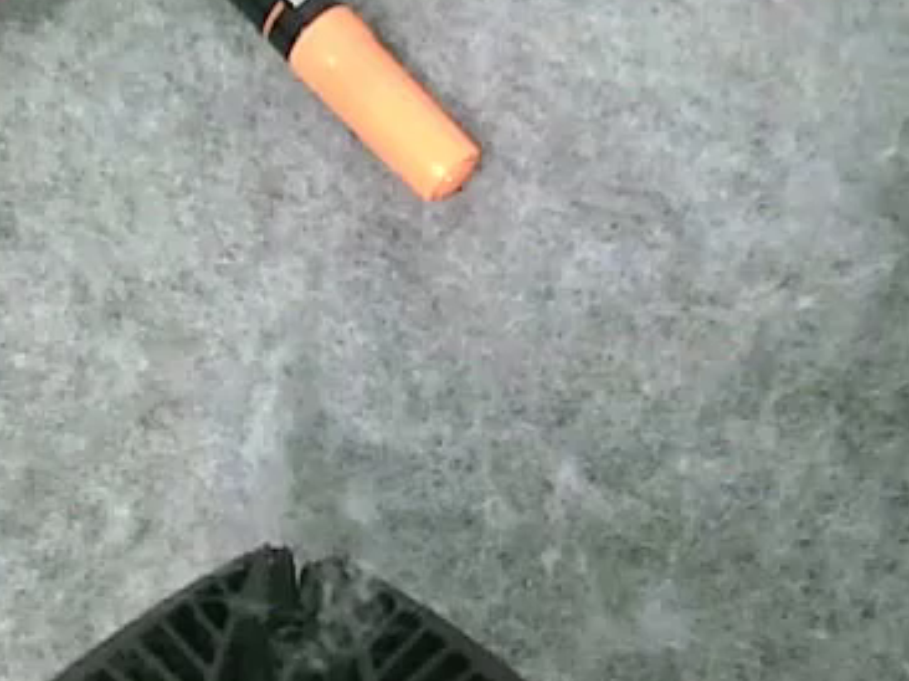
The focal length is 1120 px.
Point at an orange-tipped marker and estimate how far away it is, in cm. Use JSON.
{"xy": [371, 103], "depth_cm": 14.1}
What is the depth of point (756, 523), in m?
0.138
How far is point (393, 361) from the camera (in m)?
0.143
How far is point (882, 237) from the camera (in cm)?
14.3
